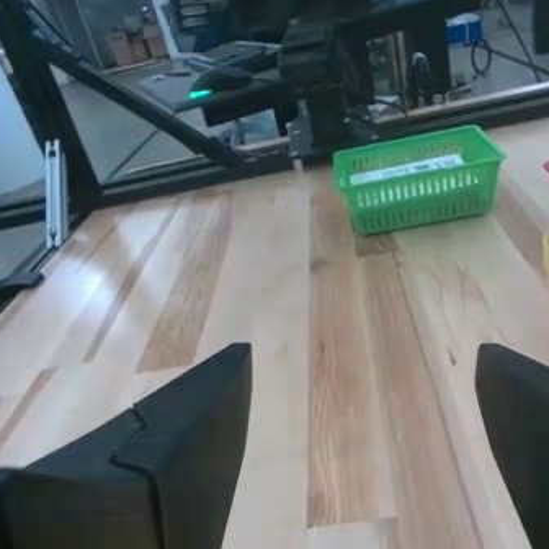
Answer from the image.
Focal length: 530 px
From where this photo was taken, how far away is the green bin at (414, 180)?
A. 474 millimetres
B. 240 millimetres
A. 474 millimetres
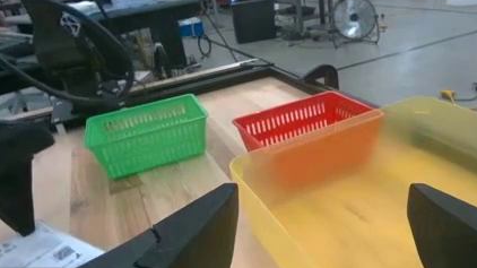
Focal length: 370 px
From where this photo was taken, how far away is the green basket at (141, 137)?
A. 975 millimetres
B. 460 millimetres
B. 460 millimetres
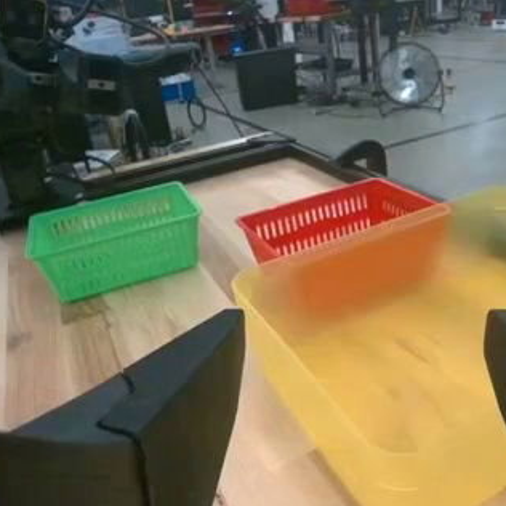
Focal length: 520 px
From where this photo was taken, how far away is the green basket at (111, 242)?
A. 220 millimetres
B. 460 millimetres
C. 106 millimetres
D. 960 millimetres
B. 460 millimetres
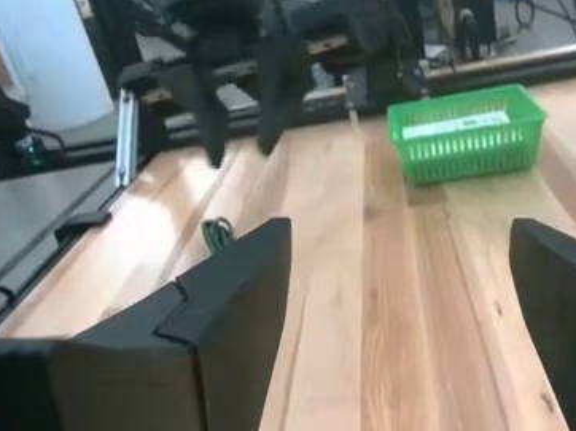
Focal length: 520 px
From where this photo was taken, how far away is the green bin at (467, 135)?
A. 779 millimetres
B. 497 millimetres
B. 497 millimetres
